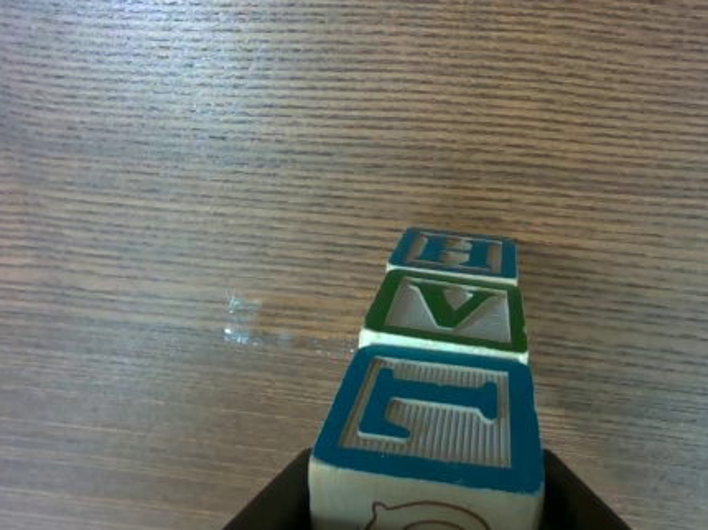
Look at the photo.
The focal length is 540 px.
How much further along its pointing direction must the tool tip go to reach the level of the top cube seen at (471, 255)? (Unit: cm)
roughly 4.6 cm
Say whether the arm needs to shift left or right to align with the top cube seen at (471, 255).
right
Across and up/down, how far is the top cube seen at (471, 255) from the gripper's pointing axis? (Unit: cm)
right: 1.0 cm, then up: 2.3 cm
